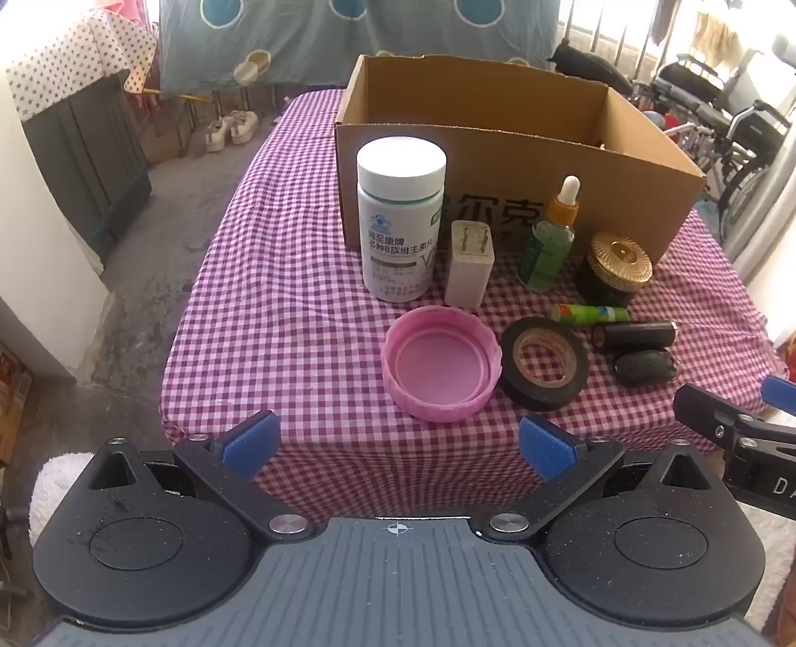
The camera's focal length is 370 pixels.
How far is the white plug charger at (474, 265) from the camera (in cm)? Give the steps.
Physical size: about 2.7 cm
Opposite edges: (450, 263), (492, 267)
Size in pixels = sqrt((492 - 450)^2 + (267 - 263)^2) = 42 px
Depth = focal length * physical size / size in pixels = 370 * 2.7 / 42 = 23.8 cm
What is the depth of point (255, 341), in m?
0.24
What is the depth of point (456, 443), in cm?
20.8
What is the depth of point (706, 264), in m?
0.32
